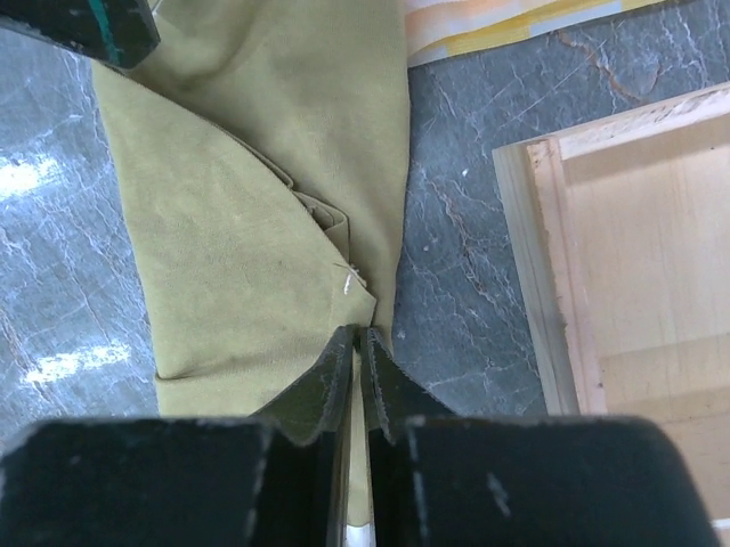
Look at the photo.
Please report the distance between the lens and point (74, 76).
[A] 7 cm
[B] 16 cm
B
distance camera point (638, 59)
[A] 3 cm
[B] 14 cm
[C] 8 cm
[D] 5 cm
B
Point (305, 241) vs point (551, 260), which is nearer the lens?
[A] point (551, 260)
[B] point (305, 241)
A
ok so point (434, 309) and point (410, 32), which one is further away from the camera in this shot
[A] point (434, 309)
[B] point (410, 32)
A
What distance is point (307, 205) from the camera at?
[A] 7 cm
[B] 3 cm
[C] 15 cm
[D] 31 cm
C
